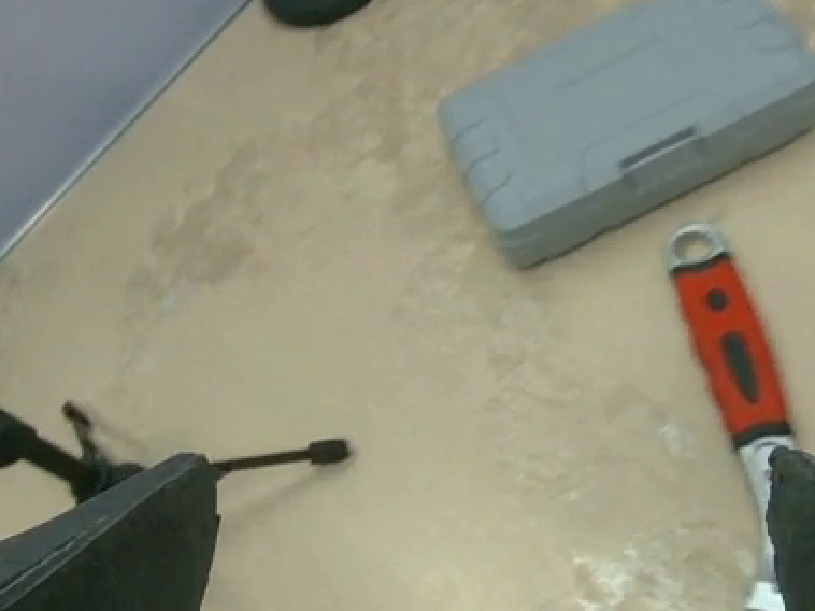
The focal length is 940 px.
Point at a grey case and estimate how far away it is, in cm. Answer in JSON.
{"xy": [674, 89], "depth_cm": 50.8}
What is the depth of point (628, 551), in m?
0.445
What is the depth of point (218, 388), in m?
0.562
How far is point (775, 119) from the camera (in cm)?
50.2
